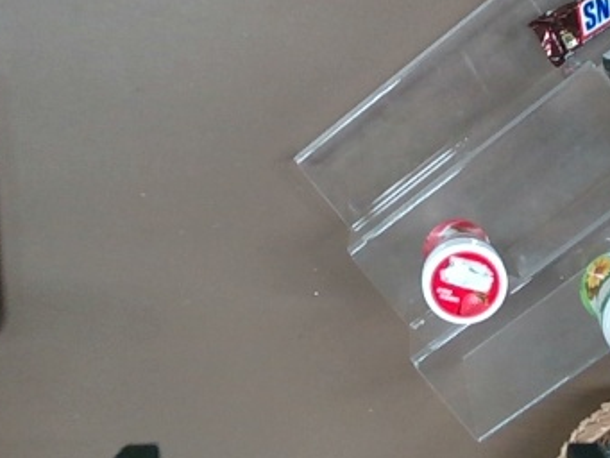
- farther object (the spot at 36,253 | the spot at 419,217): The spot at 36,253.
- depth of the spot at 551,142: 57 cm.
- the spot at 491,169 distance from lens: 58 cm.
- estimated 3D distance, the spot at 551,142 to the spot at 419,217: 13 cm.
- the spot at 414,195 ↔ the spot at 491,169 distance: 7 cm.
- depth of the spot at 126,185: 63 cm.
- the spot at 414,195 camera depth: 58 cm.
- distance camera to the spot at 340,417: 65 cm.
